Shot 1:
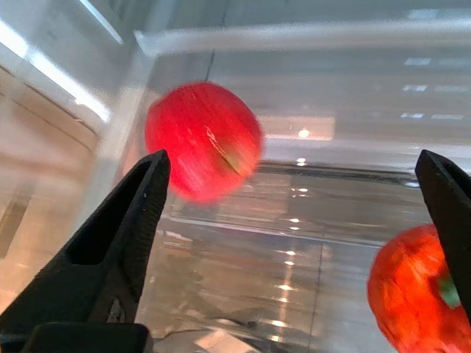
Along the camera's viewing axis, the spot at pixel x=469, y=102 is 23.6 cm out.
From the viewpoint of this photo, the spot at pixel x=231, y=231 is 31.9 cm away.
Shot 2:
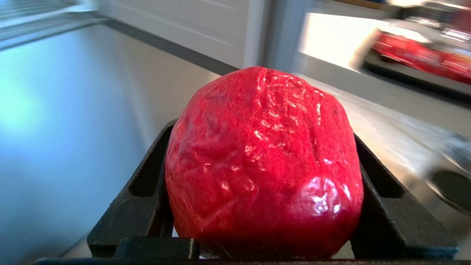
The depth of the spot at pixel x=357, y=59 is 43.3 cm.
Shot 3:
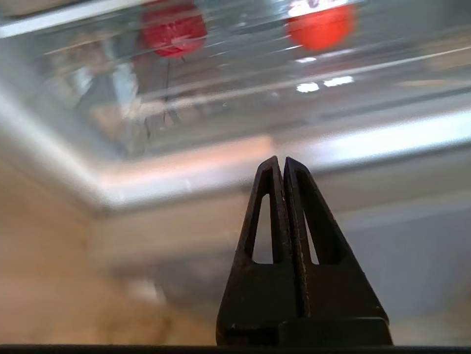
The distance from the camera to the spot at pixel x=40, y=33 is 25.6 cm.
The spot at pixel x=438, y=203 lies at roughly 29.6 cm from the camera.
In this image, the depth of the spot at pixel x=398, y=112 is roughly 30.2 cm.
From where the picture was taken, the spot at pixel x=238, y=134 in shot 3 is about 32.6 cm away.
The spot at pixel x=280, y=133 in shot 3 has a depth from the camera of 31.8 cm.
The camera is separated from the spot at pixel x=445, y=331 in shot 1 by 14.2 cm.
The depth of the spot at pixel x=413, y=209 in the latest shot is 29.9 cm.
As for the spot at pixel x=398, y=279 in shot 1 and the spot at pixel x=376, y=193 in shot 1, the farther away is the spot at pixel x=376, y=193 in shot 1.
